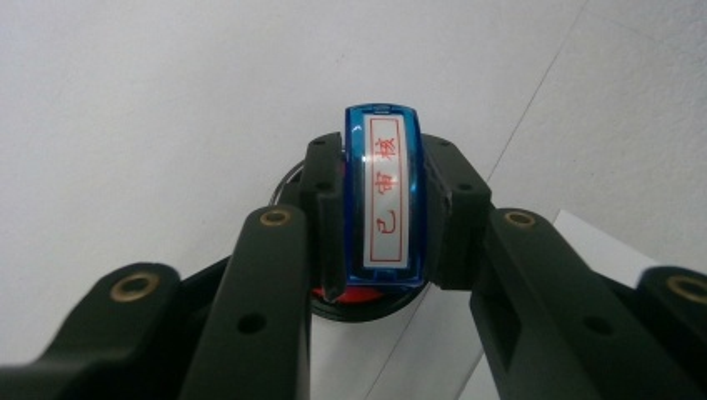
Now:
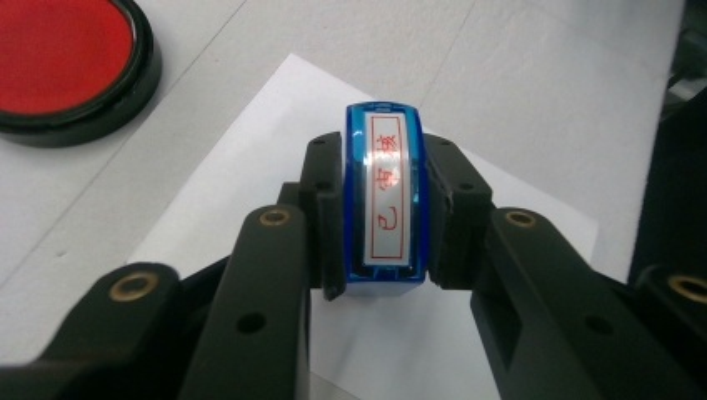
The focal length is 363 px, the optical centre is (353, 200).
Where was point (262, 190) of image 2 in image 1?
hidden
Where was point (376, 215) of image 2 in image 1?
moved
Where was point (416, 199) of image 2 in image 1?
moved
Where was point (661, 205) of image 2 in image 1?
out of view
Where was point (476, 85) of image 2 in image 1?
out of view
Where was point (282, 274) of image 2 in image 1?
on the gripper
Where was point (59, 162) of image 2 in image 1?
[360, 334]
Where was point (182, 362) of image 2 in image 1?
on the gripper
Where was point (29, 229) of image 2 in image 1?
out of view
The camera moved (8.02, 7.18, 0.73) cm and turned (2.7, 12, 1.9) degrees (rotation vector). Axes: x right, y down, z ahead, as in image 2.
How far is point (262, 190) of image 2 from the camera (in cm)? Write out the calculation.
Match in image 1: hidden, so can't triangulate
Estimated depth ~ 13.5 cm
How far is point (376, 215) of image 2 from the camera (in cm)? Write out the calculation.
Match in image 1: it moved, so can't triangulate
Estimated depth ~ 9.6 cm
